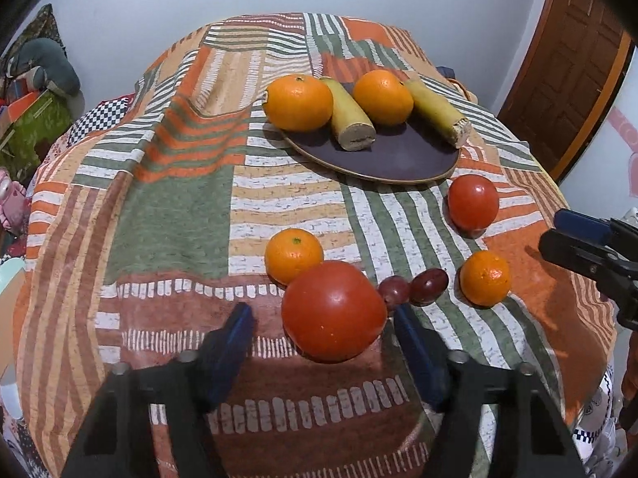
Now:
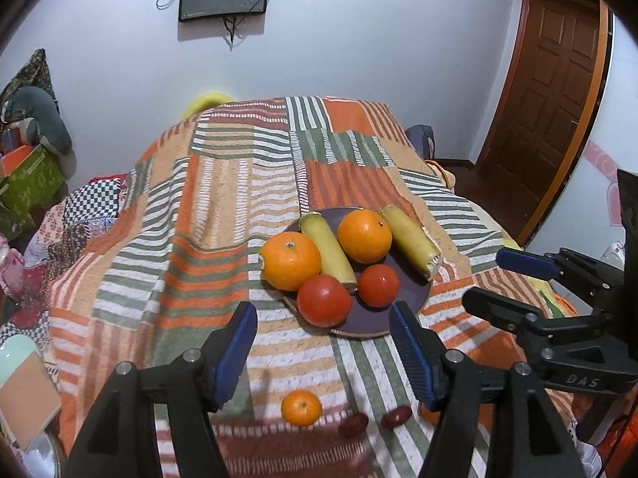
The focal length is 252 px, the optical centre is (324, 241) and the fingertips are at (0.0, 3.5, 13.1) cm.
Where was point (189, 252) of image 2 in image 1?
[188, 114]
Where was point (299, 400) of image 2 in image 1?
[292, 235]
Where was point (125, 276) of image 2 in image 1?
[116, 142]
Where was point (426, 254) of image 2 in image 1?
[452, 116]
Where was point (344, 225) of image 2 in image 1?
[360, 82]
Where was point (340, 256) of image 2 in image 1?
[355, 105]
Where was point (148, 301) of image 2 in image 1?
[132, 151]
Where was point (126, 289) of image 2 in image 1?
[113, 153]
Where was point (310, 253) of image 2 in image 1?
[321, 88]
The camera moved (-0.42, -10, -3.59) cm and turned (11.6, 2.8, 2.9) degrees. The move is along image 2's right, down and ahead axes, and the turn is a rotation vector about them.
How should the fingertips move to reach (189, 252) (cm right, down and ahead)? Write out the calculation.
In image 1: (188, 114)
Lens distortion: too large to triangulate
Estimated depth: about 27.8 cm
Right of the camera: about -16.6 cm
Down from the camera: about 1.3 cm
From the fingertips = (right, down, depth) - fingertips = (-16.6, 1.3, 27.8) - (0.0, 3.5, 13.1) = (-16.6, -2.2, 14.7) cm
If I closed now, would that point be between the fingertips? no
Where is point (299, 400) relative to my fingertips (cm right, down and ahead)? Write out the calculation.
In image 1: (292, 235)
Lens distortion: too large to triangulate
Estimated depth: about 17.0 cm
Right of the camera: about -2.0 cm
Down from the camera: about 12.6 cm
From the fingertips = (right, down, depth) - fingertips = (-2.0, 12.6, 17.0) - (0.0, 3.5, 13.1) = (-2.0, 9.1, 3.9) cm
If I closed now, would that point be between the fingertips? no
